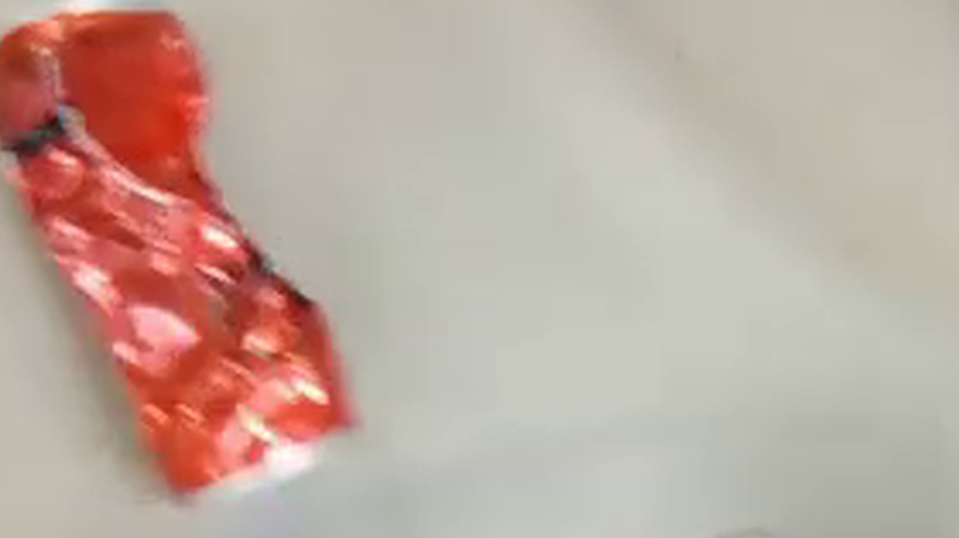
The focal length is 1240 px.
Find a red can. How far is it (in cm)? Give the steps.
Position in the image: (169, 251)
Opposite edges: (53, 12), (271, 470)
Apparent size = sqrt((271 - 53)**2 + (470 - 12)**2) = 507 px
True size ~ 12.3 cm
Distance = focal length * true size / apparent size = 1240 * 12.3 / 507 = 30.1 cm
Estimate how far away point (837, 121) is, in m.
0.378
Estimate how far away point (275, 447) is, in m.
0.294
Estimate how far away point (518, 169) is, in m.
0.353
